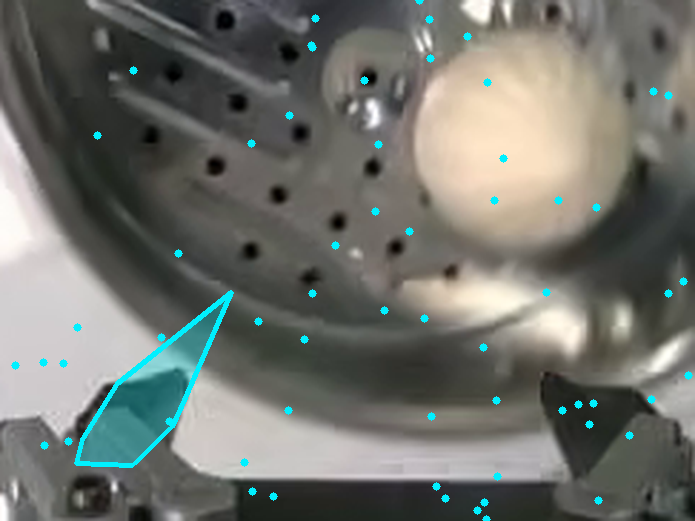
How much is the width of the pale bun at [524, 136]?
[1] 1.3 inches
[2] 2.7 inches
2
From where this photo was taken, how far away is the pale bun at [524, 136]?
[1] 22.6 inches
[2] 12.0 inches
2
